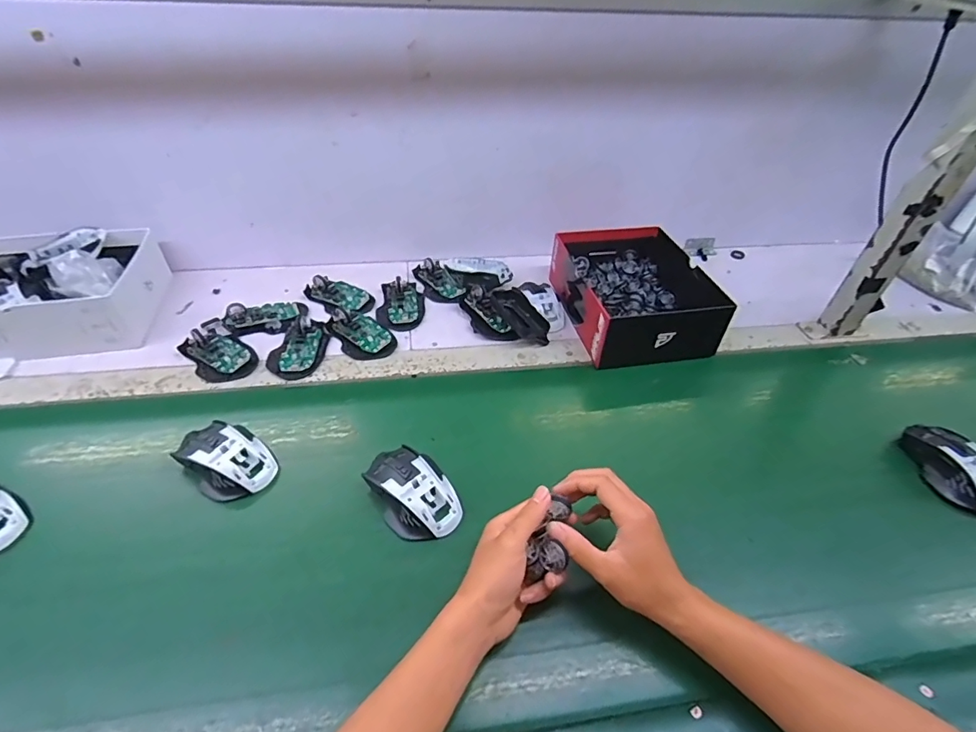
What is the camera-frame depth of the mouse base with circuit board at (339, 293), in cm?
75.5
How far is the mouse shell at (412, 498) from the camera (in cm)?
49.9
